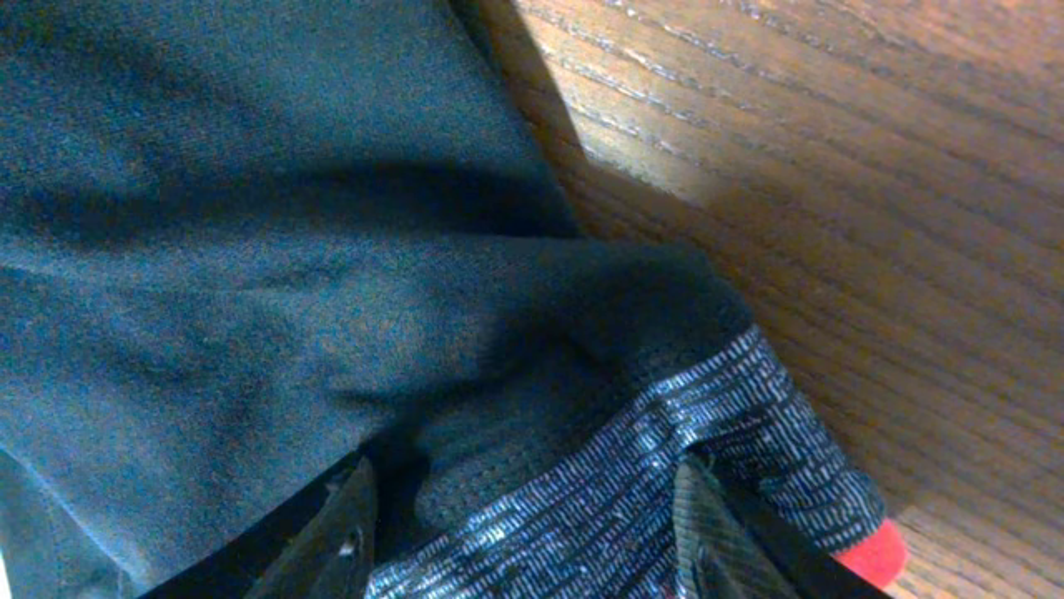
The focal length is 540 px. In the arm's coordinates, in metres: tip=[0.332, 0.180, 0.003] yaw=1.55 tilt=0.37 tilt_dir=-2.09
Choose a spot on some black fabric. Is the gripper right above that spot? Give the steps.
Black fabric: at (308, 285)
Spot straight below the gripper: (526, 495)
Error right in the image ≈ -0.045 m
Error up in the image ≈ 0.034 m
Image right, in the arm's axes = (cos(yaw), sin(yaw)) = (cos(1.55), sin(1.55)) = (0.021, 1.000)
Image up, in the arm's axes = (-sin(yaw), cos(yaw)) = (-1.000, 0.021)
Move = error right × image right + error up × image up = -0.045 × (0.021, 1.000) + 0.034 × (-1.000, 0.021) = (-0.035, -0.044) m
New position = tip + move = (0.332, 0.180) + (-0.035, -0.044) = (0.297, 0.136) m
Distance to move = √((-0.035)² + (-0.044)²) = 0.056 m
Lined up (within 0.02 m)? 0.056 ≥ 0.02, so no
